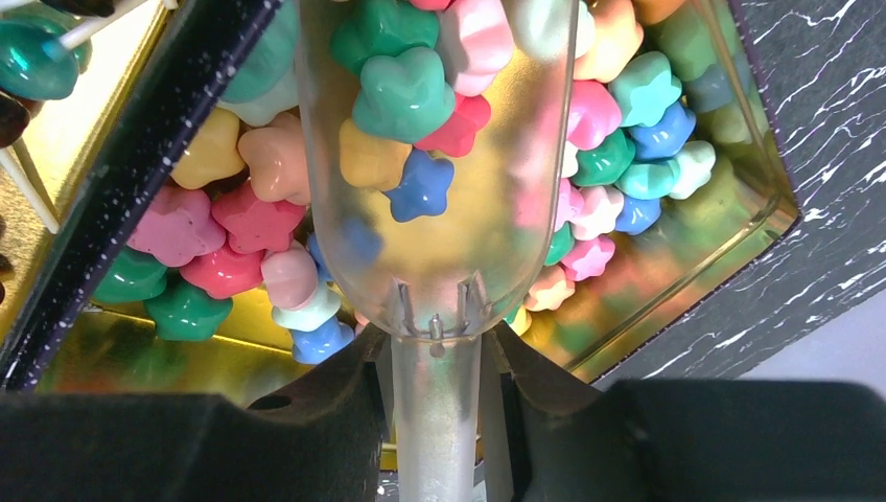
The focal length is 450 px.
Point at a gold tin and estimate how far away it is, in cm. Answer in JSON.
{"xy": [715, 230], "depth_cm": 17.5}
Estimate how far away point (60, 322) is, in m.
0.08
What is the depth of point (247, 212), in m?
0.12
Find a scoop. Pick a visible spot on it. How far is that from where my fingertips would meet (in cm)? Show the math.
Where the fingertips would meet: pixel (438, 313), depth ≈ 14.9 cm
Scoop: pixel (435, 272), depth ≈ 11.1 cm
Forward = object depth - fingertip depth = 11.1 - 14.9 = -3.8 cm
Right of the fingertips ≈ 0.0 cm
Down from the fingertips ≈ -1.5 cm
Distance = sqrt(forward^2 + right^2 + down^2) = sqrt((-3.8)^2 + 0.0^2 + (-1.5)^2) = 4.1 cm
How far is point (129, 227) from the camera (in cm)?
7.2
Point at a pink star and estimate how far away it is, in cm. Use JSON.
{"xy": [259, 224], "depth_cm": 12.3}
